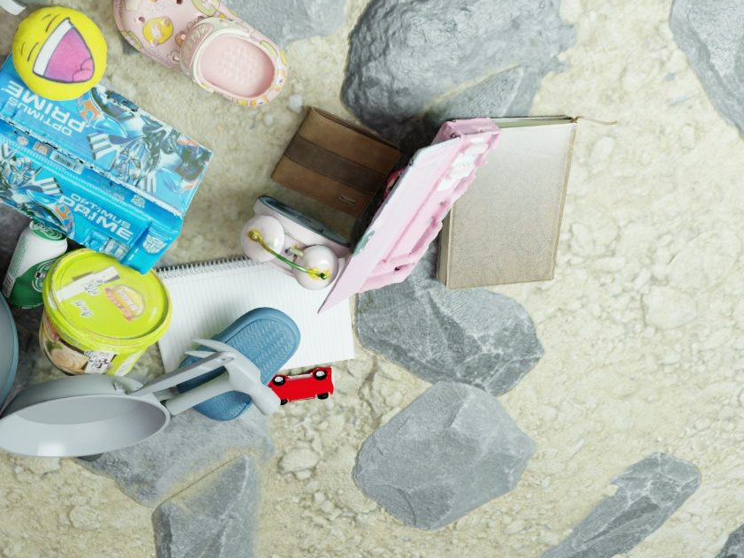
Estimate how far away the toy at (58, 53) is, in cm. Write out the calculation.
Opposite edges: (11, 53), (107, 53)
Actual span parallel to the image plane ≈ 9.7 cm
Span in pixels = 107 - 11 = 96 px
Focal length ≈ 810 px
Depth = focal length × actual span / span in pixels = 810 × 9.7 / 96 = 81.8 cm
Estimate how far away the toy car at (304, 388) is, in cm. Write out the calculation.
Opposite edges: (267, 385), (332, 375)
Actual span parallel to the image plane ≈ 8.7 cm
Span in pixels = √((332 - 267)² + (385 - 375)²) = 66 px
Depth = focal length × actual span / span in pixels = 810 × 8.7 / 66 = 106.8 cm
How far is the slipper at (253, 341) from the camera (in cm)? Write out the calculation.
Opposite edges: (283, 312), (197, 411)
Actual span parallel to the image plane ≈ 16.3 cm
Span in pixels = √((283 - 197)² + (411 - 312)²) = 131 px
Depth = focal length × actual span / span in pixels = 810 × 16.3 / 131 = 100.8 cm
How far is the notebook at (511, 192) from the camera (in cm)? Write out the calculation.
Opposite edges: (526, 116), (490, 285)
Actual span parallel to the image plane ≈ 20.5 cm
Span in pixels = √((526 - 490)² + (285 - 116)²) = 173 px
Depth = focal length × actual span / span in pixels = 810 × 20.5 / 173 = 96.0 cm
